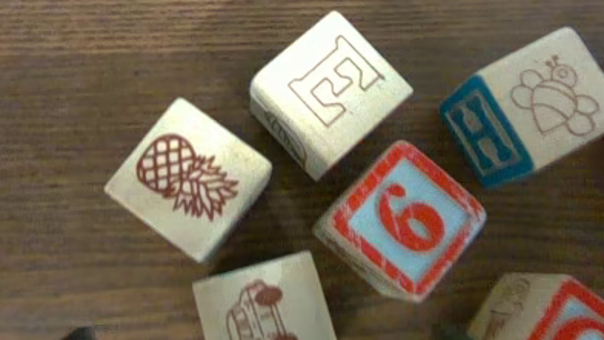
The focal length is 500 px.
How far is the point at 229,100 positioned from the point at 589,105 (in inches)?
4.03

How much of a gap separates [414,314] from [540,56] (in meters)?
0.081

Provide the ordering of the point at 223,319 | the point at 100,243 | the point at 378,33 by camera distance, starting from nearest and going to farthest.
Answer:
1. the point at 223,319
2. the point at 100,243
3. the point at 378,33

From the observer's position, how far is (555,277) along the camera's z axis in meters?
0.131

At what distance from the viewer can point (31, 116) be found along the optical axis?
151mm

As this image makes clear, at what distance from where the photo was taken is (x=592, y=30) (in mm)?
180

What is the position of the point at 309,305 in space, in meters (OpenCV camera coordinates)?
(0.002, 0.033, 0.122)

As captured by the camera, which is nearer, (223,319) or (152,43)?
(223,319)

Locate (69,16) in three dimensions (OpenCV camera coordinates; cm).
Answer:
(-7.7, -5.1, 15.9)

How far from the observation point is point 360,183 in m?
0.125

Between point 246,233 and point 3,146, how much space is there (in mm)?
80

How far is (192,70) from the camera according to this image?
160mm

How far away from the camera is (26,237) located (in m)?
0.143

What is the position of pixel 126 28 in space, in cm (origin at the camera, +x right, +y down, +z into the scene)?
(-5.8, -4.6, 16.0)

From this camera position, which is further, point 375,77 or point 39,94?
point 39,94

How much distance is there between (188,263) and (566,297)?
10.1 centimetres

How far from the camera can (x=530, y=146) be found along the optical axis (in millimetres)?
133

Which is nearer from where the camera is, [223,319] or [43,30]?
[223,319]

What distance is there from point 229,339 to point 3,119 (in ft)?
0.327

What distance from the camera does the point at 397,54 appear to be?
0.169 m

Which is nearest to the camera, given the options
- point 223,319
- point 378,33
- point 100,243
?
point 223,319

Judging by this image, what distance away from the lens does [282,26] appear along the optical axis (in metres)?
0.167
